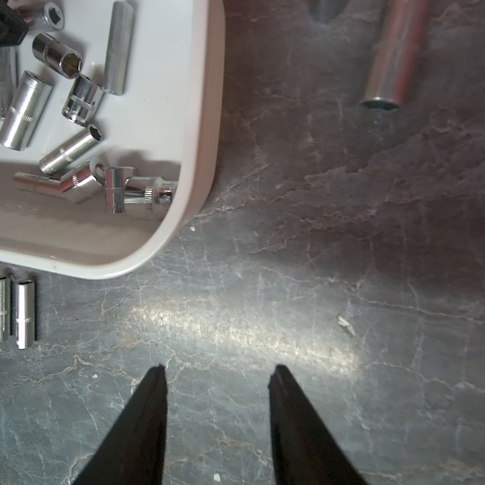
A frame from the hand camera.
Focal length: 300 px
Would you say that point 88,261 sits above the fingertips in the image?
yes
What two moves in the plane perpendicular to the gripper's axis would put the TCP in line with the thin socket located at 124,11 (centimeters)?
5.6 centimeters left and 11.2 centimeters up
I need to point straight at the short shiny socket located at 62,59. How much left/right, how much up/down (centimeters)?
9.5 centimeters left and 8.9 centimeters up
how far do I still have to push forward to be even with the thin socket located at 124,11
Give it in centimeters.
about 14.7 centimeters
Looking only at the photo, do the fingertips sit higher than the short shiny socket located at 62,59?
no
